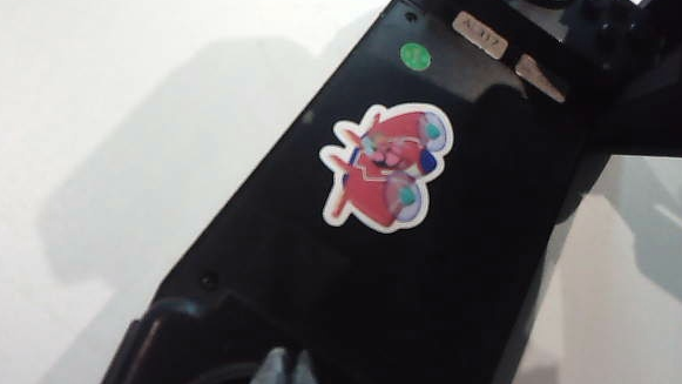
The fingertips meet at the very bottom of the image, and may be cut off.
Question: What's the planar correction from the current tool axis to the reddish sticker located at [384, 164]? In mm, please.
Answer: right by 21 mm, up by 4 mm

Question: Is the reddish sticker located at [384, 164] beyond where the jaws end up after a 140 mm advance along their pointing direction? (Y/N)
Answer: N

